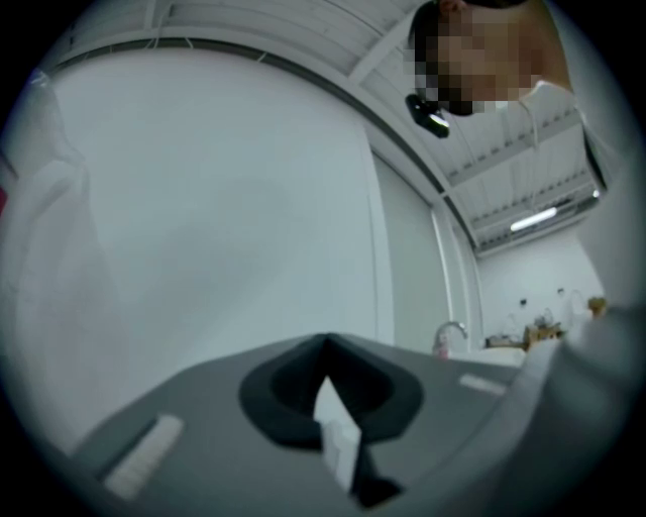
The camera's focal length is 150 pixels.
Question: Assess if the spot at (183, 286) is at a larger distance from the camera than the spot at (301, 205).
Answer: No.

Question: Using depth, how far is the spot at (464, 251) from the spot at (233, 236)?
Answer: About 3336 millimeters.

Question: Between the spot at (233, 236) and the spot at (305, 247), which is further from where the shot was taken?
Answer: The spot at (305, 247).

Question: Tell me by how much the spot at (464, 251) is farther from the camera than the spot at (397, 172).
Answer: About 763 millimeters.

